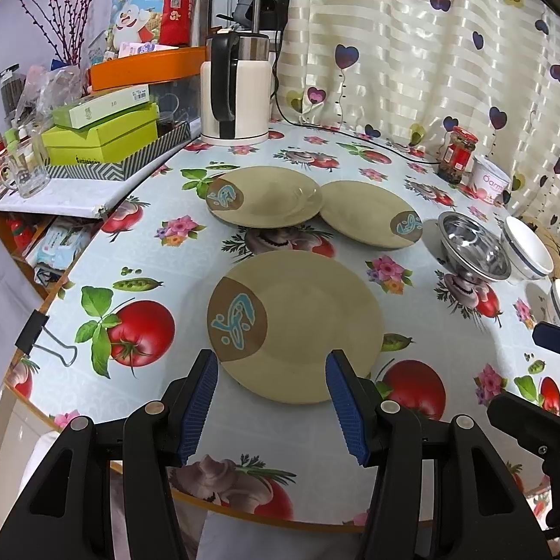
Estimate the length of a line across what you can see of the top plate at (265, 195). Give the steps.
Actual size: about 14.6 cm
Edge pixels: (206, 197), (322, 197)
Apparent size = 322 - 206 = 116 px
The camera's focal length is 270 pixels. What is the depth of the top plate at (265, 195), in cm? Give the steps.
Depth = focal length * actual size / apparent size = 270 * 14.6 / 116 = 34.0 cm
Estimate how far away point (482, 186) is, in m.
0.438
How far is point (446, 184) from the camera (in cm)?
46.8
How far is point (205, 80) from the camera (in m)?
0.369
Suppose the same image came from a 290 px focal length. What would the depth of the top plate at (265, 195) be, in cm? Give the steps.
Depth = focal length * actual size / apparent size = 290 * 14.6 / 116 = 36.5 cm
